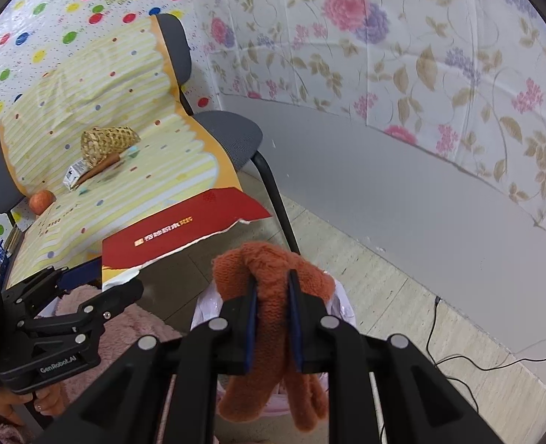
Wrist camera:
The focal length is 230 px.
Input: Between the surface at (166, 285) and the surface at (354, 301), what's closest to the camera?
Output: Looks like the surface at (354, 301).
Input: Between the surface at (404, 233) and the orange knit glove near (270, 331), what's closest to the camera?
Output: That's the orange knit glove near (270, 331).
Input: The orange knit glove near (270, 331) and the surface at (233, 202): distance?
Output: Somewhere around 123 millimetres.
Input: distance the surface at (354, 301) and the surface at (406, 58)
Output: Estimated: 614 millimetres.
